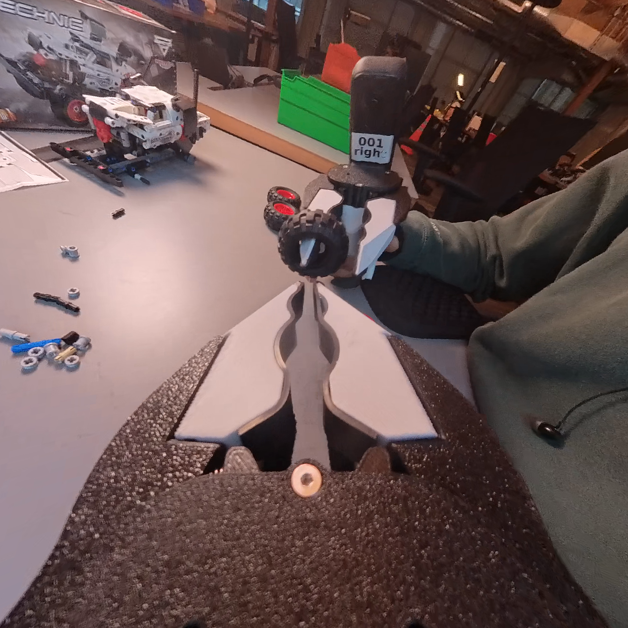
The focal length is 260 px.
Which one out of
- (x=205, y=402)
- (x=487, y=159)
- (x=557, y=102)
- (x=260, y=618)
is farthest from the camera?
(x=557, y=102)

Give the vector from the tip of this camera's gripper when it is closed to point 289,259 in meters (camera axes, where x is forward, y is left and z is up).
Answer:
(0.052, 0.019, 0.028)

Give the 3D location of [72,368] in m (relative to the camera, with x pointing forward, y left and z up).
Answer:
(0.182, 0.166, -0.038)

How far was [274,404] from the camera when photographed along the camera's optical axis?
0.235ft

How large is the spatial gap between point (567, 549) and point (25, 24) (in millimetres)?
712

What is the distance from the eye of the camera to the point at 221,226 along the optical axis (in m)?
0.349

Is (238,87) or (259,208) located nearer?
(259,208)

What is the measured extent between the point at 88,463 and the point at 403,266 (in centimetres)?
38.7

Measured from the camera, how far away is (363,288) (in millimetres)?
358

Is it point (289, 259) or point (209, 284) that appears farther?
point (209, 284)

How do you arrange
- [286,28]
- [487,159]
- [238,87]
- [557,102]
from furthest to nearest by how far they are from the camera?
[557,102] → [286,28] → [487,159] → [238,87]

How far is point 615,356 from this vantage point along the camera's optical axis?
0.639ft

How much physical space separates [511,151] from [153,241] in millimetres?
1334

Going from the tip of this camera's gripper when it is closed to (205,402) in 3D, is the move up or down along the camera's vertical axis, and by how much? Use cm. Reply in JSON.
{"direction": "down", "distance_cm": 3.9}

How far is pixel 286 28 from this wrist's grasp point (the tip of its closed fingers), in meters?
3.541

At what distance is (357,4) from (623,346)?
6455mm

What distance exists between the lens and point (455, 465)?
5.8 cm

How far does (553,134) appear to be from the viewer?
91.0 cm

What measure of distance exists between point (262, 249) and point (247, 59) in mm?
4908

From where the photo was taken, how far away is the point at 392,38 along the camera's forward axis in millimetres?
4117

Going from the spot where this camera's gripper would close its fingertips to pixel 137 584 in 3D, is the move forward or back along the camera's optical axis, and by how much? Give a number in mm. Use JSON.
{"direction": "back", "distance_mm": 113}

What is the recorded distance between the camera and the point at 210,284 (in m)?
0.275

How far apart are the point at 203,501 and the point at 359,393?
1.75 inches

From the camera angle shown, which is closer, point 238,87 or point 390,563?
point 390,563

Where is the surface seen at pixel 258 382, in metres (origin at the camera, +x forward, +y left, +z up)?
(0.078, 0.016, -0.020)

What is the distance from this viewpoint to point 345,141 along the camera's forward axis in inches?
26.85

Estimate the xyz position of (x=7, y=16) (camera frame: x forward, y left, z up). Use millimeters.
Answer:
(290, 337, 327)
